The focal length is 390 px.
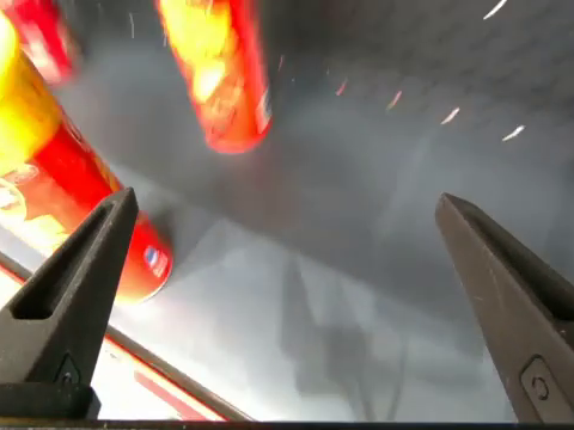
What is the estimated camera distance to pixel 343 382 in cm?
27.7

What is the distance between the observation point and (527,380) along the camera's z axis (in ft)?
0.275

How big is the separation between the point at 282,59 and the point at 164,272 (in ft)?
0.796

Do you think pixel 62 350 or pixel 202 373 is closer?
pixel 62 350

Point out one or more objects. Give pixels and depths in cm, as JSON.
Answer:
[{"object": "back can", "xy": [221, 72], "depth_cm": 31.6}]

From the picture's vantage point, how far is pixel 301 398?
0.272 m

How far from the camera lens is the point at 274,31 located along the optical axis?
1.247 feet

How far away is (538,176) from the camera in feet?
1.185

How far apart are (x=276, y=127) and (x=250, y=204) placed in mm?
98

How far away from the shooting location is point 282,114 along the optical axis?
1.378ft

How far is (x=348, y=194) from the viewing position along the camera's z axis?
361mm

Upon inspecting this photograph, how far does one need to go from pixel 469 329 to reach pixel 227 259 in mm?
192

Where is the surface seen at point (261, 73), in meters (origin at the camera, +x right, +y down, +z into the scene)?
(-0.023, -0.126, 0.348)

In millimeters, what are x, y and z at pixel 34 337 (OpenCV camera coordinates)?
(-46, 22, 68)

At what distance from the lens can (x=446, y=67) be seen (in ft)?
1.121

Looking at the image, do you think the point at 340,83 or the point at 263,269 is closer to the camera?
the point at 263,269

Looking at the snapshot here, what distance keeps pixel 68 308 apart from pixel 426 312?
275 mm
